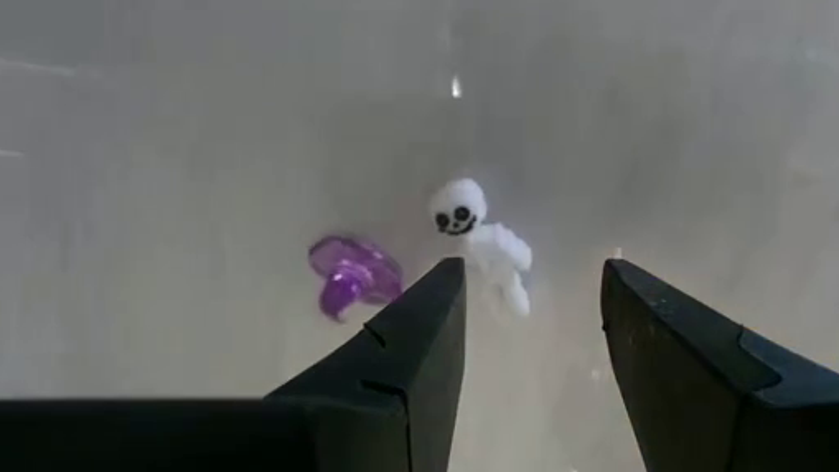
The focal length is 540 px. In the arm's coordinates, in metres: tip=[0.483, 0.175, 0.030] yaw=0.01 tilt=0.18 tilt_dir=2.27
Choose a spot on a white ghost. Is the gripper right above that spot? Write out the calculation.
White ghost: at (485, 241)
Spot straight below the gripper: (551, 255)
Error right in the image ≈ -0.016 m
Error up in the image ≈ 0.003 m
Image right, in the arm's axes = (cos(yaw), sin(yaw)) = (cos(0.01), sin(0.01)) = (1.000, 0.010)
Image up, in the arm's axes = (-sin(yaw), cos(yaw)) = (-0.010, 1.000)
Move = error right * image right + error up * image up = -0.016 * (1.000, 0.010) + 0.003 * (-0.010, 1.000) = (-0.016, 0.003) m
Target = tip + move = (0.483, 0.175) + (-0.016, 0.003) = (0.467, 0.178) m
Length of the move = sqrt((-0.016)^2 + 0.003^2) = 0.016 m
Lined up (within 0.02 m)? 0.016 < 0.02, so yes
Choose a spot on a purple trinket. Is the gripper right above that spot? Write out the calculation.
Purple trinket: at (350, 276)
Spot straight below the gripper: (551, 255)
Error right in the image ≈ -0.050 m
Error up in the image ≈ -0.005 m
Image right, in the arm's axes = (cos(yaw), sin(yaw)) = (cos(0.01), sin(0.01)) = (1.000, 0.010)
Image up, in the arm's axes = (-sin(yaw), cos(yaw)) = (-0.010, 1.000)
Move = error right * image right + error up * image up = -0.050 * (1.000, 0.010) + (-0.005) * (-0.010, 1.000) = (-0.050, -0.005) m
Target = tip + move = (0.483, 0.175) + (-0.050, -0.005) = (0.433, 0.170) m
Length of the move = sqrt((-0.050)^2 + (-0.005)^2) = 0.050 m
Lined up (within 0.02 m)? 0.050 >= 0.02, so no
